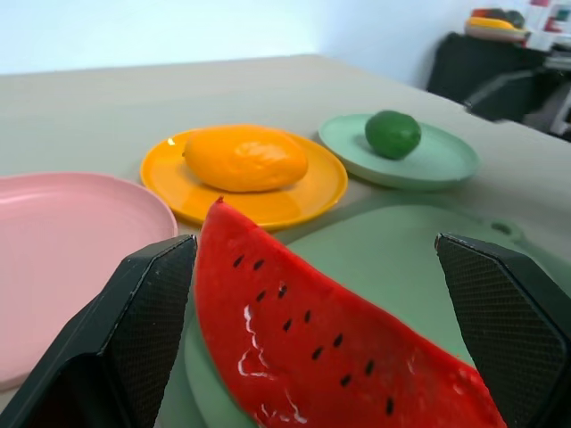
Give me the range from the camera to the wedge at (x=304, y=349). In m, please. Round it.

I'd estimate 0.14 meters.

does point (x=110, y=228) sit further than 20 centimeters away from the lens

yep

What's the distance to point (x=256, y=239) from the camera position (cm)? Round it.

Estimated at 16 centimeters.

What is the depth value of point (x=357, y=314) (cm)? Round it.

That's 13 centimeters.

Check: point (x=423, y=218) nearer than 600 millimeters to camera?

yep

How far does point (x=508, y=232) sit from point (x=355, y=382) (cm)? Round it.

My estimate is 26 centimeters.

